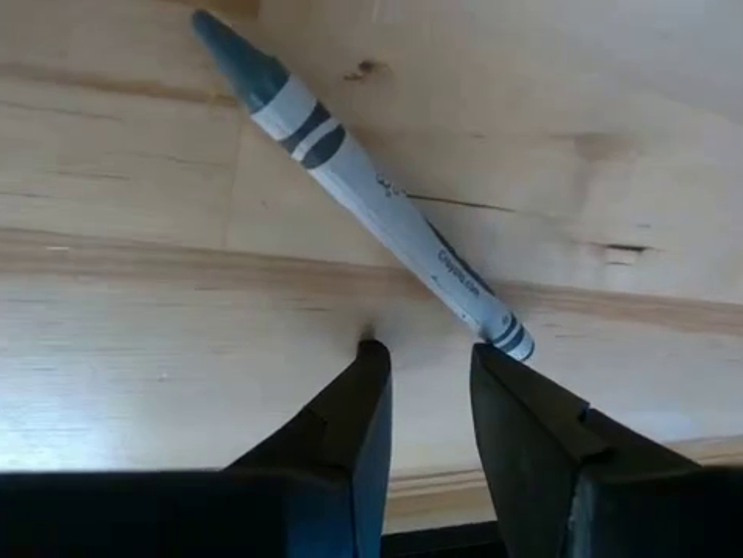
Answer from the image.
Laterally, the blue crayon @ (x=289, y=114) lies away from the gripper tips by 0.025 m left.
